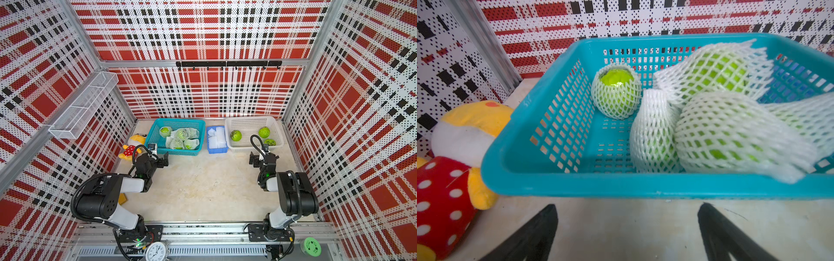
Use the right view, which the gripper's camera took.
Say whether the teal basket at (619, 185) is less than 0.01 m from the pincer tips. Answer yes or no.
no
